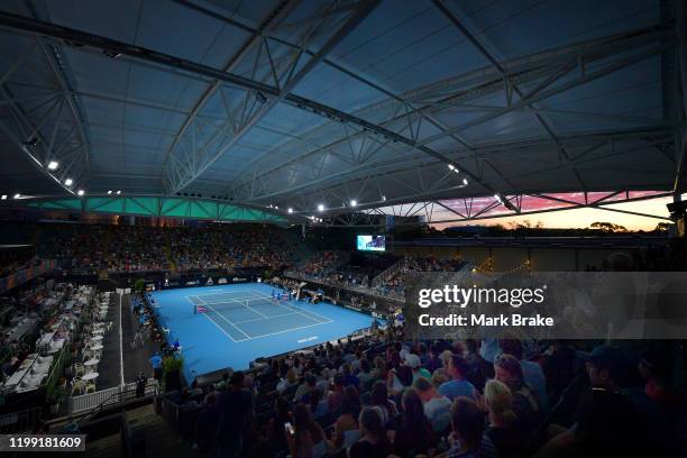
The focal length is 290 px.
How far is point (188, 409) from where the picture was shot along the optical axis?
6102 mm

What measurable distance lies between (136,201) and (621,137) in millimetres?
32806

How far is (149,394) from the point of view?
31.0ft

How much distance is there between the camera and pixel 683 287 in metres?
3.61

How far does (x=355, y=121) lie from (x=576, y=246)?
63.5ft

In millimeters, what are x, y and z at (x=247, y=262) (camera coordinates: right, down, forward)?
(-12947, 4467, 39688)

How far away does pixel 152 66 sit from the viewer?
263 inches

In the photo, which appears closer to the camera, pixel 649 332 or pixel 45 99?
pixel 649 332

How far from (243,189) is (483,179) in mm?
17596

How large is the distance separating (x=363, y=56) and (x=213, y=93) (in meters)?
5.12

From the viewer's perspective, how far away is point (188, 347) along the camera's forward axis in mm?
16078

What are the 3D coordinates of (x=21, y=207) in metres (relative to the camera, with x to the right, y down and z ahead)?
(-27.40, -1.86, 25.06)

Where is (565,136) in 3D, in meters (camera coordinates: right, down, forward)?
(7.55, -3.15, 10.02)

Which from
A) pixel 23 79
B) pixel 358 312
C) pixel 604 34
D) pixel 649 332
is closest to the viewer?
pixel 649 332

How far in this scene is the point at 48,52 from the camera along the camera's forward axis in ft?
23.0

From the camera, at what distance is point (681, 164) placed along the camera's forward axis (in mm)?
7633

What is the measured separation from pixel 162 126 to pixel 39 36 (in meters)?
6.75

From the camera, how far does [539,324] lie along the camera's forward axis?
679cm

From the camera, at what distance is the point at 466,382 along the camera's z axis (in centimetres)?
369

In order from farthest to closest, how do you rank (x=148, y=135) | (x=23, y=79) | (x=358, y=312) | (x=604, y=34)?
1. (x=358, y=312)
2. (x=148, y=135)
3. (x=23, y=79)
4. (x=604, y=34)

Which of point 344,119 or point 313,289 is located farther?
point 313,289

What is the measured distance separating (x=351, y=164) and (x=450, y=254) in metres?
18.0

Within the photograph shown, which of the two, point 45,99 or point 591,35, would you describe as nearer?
point 591,35
